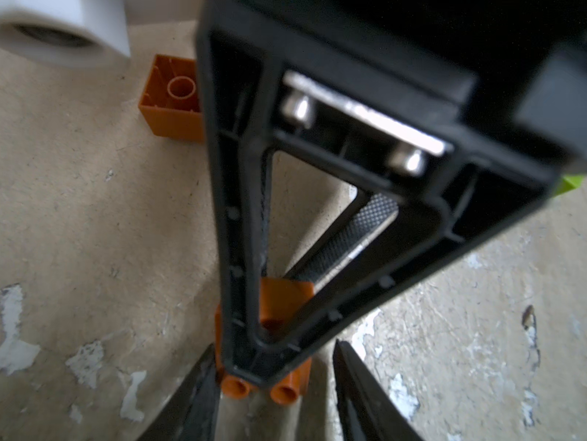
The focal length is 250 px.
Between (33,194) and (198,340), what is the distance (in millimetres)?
103

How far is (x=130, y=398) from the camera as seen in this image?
3.66 inches

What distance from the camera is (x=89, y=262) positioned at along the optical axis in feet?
0.35

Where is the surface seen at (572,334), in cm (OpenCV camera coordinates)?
(13.4, 5.1, 12.6)

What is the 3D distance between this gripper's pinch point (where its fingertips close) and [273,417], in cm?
2.4

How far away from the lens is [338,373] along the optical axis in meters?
0.09

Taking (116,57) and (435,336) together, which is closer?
(116,57)

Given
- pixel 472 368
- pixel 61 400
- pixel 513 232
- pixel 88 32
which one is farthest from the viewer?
pixel 513 232

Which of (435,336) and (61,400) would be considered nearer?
(61,400)

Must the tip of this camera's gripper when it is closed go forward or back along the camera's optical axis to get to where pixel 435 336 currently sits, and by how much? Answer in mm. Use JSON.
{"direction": "forward", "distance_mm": 21}

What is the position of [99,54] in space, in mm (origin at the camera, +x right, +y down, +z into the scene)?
(-58, -46, 70)

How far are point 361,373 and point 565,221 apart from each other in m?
0.16

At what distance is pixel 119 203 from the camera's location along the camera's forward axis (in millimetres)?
115

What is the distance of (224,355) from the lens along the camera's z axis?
0.07 meters

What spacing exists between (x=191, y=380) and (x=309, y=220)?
0.08 m

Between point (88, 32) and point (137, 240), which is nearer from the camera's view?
point (88, 32)

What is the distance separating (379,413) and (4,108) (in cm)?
21.1

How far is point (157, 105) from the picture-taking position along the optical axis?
0.12 m

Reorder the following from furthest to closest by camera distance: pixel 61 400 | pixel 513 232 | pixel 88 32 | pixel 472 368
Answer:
pixel 513 232, pixel 472 368, pixel 61 400, pixel 88 32

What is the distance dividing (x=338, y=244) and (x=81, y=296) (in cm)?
11.0

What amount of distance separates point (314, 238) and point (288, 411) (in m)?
0.07

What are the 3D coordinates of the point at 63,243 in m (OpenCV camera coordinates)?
(-0.104, 0.010, 0.106)

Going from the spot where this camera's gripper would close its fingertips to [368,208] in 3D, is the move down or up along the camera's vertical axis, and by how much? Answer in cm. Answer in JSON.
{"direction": "up", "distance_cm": 5.3}

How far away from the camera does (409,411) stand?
0.346 ft

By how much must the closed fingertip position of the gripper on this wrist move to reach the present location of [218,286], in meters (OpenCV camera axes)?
(-0.030, -0.021, 0.014)

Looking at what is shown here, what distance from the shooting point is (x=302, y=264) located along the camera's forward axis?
0.318 ft

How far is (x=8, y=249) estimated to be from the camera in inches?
4.04
